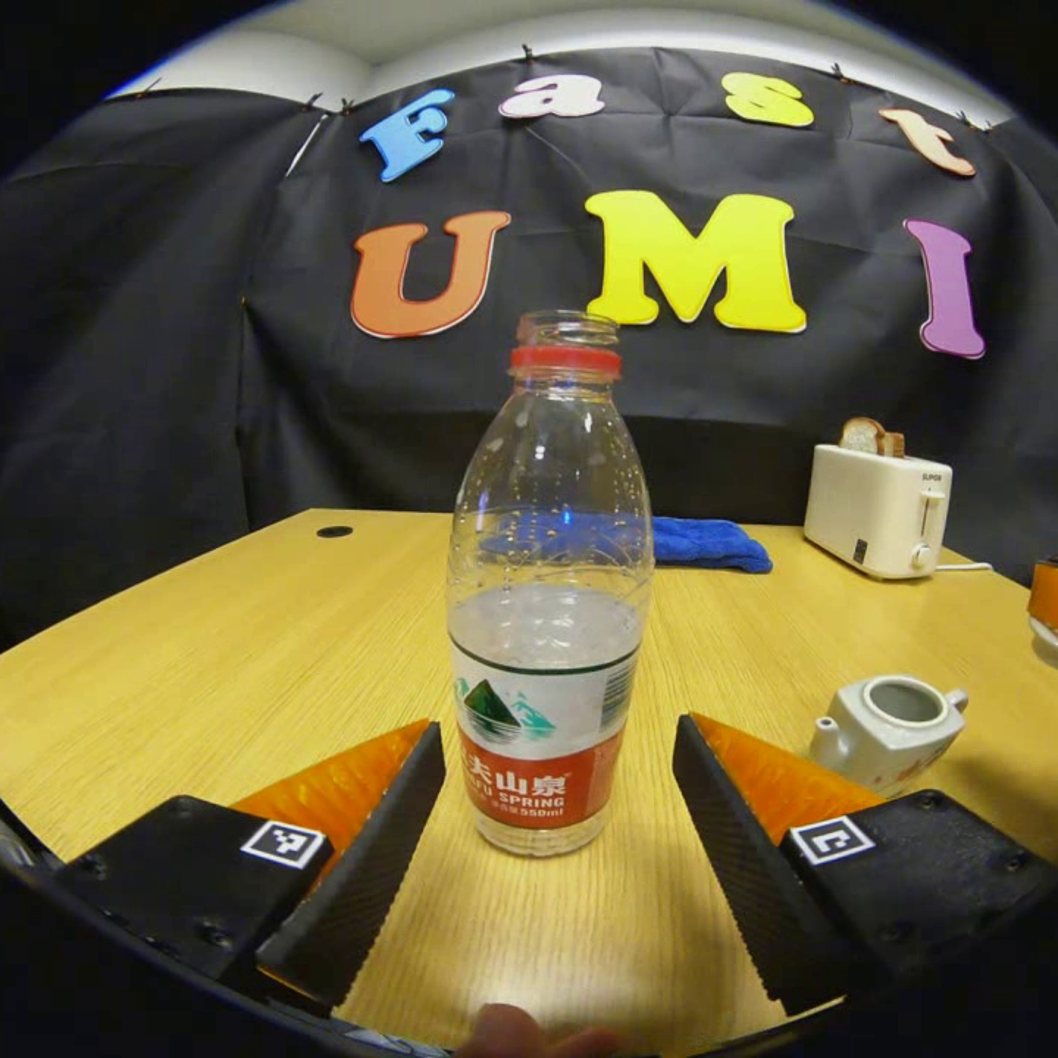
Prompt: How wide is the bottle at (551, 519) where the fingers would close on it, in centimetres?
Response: 5.3 centimetres.

